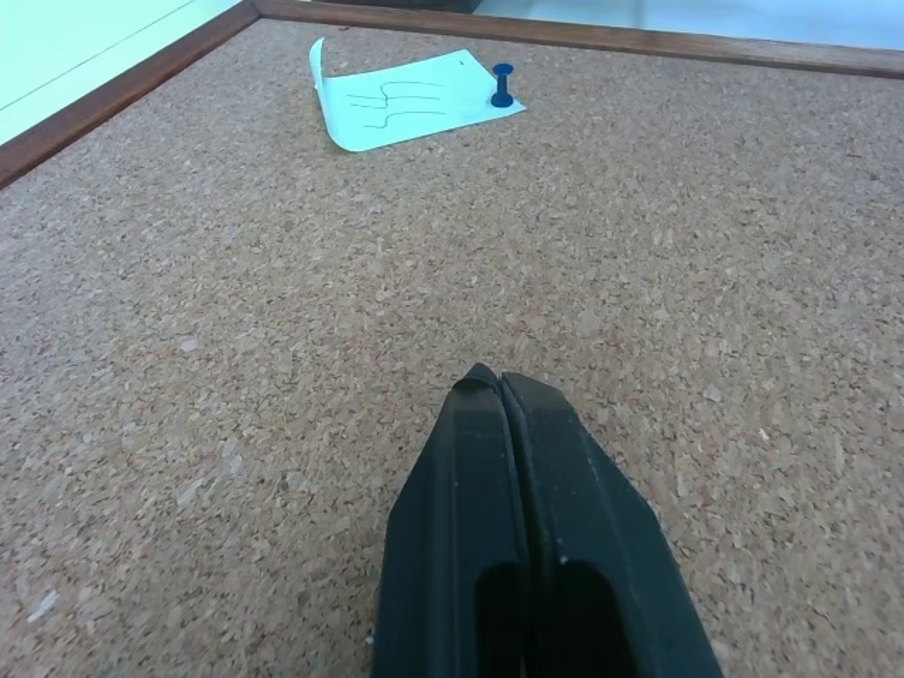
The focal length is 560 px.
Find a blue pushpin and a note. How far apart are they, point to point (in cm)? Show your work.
Blue pushpin: at (500, 99), depth ≈ 18.4 cm
Note: at (375, 109), depth ≈ 18.6 cm
Difference in the image plane ≈ 4.2 cm
Depth difference = 18.6 - 18.4 = 0.2 cm
Total distance = √(difference in the image plane² + depth difference²) = √(4.2² + 0.2²) = 4.2 cm
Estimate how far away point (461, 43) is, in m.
0.222
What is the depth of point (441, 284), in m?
0.130
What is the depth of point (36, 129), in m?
0.186
